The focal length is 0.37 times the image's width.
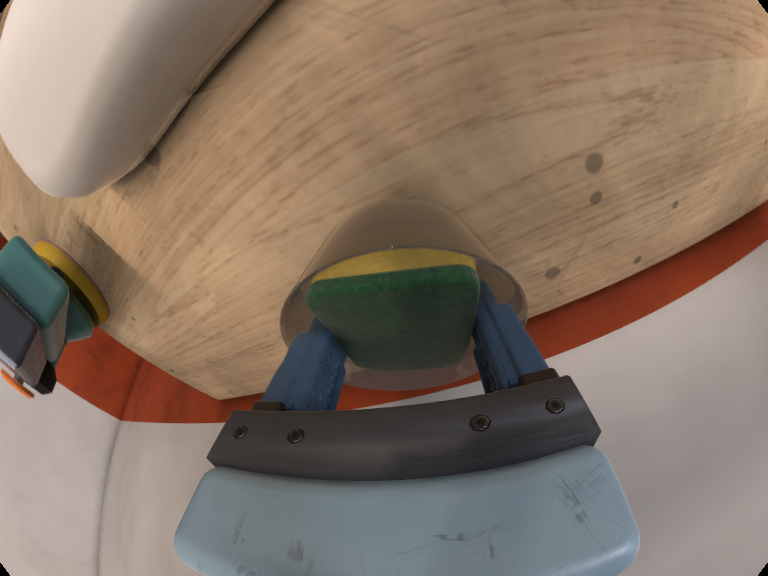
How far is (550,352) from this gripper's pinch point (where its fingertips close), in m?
0.123

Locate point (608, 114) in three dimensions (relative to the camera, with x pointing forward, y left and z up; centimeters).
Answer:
(8.7, -10.7, 8.3)

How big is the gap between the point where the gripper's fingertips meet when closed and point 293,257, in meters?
0.070

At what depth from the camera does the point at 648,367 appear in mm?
131

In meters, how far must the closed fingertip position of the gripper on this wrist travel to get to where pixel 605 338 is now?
0.155

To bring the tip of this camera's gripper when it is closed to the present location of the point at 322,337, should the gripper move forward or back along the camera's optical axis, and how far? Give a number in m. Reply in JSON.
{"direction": "back", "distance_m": 0.031}

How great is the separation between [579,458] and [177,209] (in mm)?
192

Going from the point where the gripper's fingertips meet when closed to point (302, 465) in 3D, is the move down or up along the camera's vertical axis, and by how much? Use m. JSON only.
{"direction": "down", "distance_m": 0.025}

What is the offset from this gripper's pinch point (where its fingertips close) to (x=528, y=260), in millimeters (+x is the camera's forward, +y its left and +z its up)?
(6, -78, 31)

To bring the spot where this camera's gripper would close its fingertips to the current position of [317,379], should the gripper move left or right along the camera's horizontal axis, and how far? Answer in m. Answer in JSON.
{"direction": "left", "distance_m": 0.038}

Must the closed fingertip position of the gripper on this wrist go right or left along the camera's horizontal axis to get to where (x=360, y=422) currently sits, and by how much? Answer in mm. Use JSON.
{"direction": "left", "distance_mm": 17}

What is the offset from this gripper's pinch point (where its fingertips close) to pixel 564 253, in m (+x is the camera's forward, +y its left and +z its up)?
(0.001, -0.103, 0.036)

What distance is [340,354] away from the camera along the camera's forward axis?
14.0 centimetres

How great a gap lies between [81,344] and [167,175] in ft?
3.603

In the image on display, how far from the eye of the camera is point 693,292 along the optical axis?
0.424 ft

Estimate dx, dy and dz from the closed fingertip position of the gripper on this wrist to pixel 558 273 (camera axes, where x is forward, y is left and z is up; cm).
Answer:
(1.5, -10.7, 2.4)

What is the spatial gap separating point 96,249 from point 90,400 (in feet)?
3.209

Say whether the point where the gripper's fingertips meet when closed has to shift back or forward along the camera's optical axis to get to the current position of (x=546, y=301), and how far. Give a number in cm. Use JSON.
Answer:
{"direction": "forward", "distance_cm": 3.6}

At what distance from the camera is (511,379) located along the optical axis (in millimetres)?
75

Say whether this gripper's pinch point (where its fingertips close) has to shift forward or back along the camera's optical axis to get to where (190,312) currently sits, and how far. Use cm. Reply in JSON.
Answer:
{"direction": "forward", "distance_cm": 4.3}
